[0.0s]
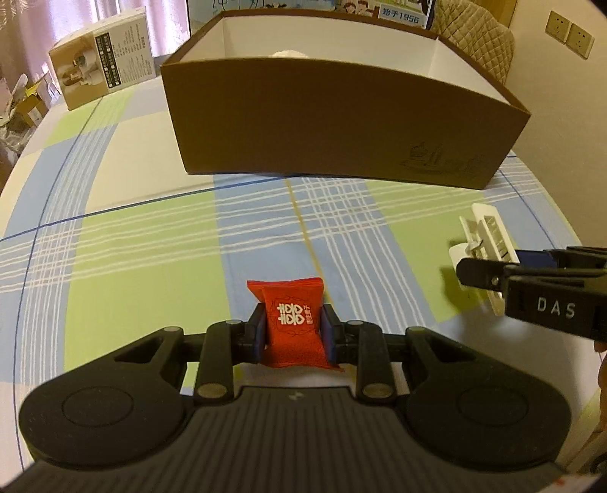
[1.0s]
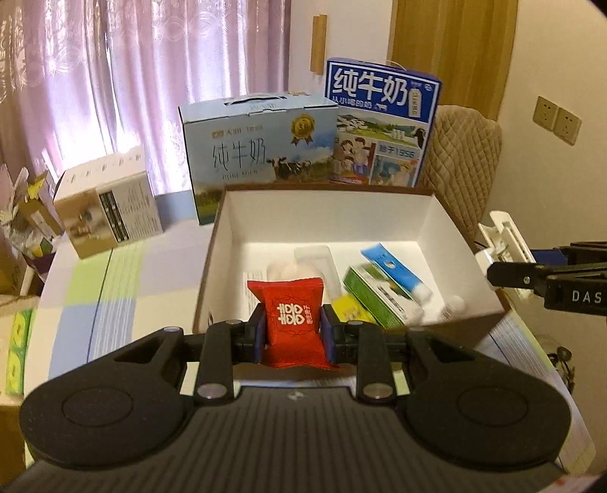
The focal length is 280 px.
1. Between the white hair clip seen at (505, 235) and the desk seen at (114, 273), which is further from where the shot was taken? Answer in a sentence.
The desk sits farther back.
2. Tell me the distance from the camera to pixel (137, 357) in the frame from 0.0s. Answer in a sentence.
It's roughly 7.7 centimeters from the lens.
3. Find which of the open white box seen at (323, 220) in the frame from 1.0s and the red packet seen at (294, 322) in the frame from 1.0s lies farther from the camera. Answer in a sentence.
The open white box is deeper.
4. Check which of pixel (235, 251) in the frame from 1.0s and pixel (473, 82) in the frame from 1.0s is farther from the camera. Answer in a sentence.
That would be pixel (473, 82) in the frame from 1.0s.
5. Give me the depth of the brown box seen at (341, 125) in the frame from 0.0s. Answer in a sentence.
That's 21.9 centimeters.
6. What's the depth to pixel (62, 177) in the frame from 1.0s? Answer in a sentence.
The camera is 38.6 centimeters from pixel (62, 177) in the frame from 1.0s.
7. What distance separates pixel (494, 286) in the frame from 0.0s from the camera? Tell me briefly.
Close to 13.4 centimeters.
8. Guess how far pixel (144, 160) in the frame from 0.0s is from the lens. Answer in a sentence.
It's roughly 27.4 centimeters from the lens.
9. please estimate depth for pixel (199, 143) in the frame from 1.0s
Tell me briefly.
Depth: 40.1 centimeters.
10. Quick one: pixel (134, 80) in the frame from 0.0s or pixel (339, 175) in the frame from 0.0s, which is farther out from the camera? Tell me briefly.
Pixel (134, 80) in the frame from 0.0s, by depth.
